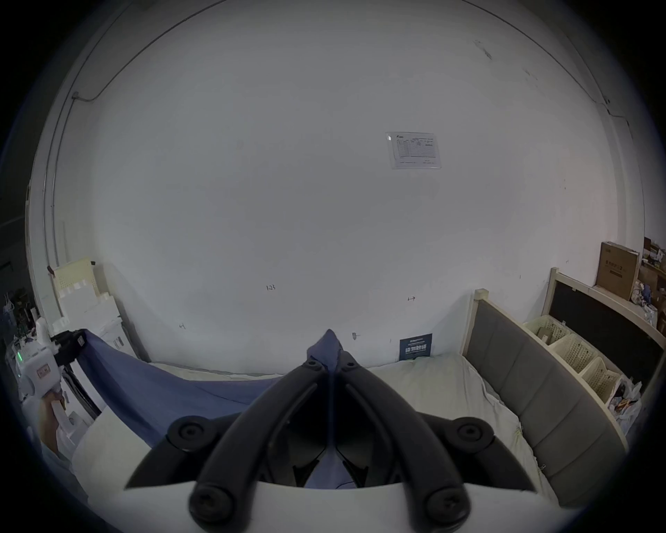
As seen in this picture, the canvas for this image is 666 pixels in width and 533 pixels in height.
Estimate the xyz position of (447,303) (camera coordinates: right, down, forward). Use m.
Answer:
(0.549, 0.177, 0.838)

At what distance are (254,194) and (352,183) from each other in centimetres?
39.5

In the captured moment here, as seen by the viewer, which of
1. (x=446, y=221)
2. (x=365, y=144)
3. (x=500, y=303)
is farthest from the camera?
(x=500, y=303)

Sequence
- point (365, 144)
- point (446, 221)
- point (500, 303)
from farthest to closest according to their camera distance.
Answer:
point (500, 303) > point (446, 221) > point (365, 144)

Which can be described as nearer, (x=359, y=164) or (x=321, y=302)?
(x=359, y=164)

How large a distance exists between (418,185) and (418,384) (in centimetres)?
84.1

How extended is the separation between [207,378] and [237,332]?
0.34 m

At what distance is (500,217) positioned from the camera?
730 mm

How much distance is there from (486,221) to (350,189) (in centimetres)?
66.3

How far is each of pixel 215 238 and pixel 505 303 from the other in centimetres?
156.0

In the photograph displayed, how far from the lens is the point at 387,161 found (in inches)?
27.14

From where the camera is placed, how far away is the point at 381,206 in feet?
2.42

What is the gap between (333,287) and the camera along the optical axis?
820mm

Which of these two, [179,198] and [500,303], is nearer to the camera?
[179,198]

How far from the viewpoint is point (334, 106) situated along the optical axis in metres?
0.63

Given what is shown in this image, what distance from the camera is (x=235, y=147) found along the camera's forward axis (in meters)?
0.67

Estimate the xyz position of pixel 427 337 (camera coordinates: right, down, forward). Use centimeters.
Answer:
(47.4, 35.7, 88.3)

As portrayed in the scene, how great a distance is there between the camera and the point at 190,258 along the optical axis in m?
0.80

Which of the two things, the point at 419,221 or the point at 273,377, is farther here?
the point at 273,377

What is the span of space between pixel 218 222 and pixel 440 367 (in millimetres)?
1206

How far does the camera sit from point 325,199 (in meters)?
0.73

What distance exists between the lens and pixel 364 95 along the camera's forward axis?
23.97 inches

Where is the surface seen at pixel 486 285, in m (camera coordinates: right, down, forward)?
(0.787, 0.096, 0.812)
